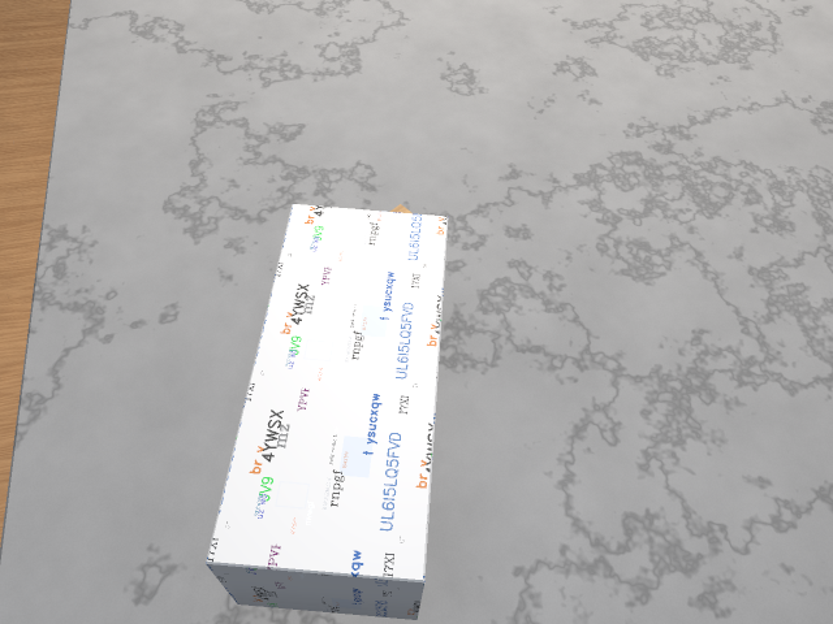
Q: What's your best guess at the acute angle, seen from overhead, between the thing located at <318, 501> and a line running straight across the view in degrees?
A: 86 degrees.
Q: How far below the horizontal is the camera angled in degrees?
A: 55 degrees.
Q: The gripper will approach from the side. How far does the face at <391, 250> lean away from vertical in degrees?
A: 90 degrees.
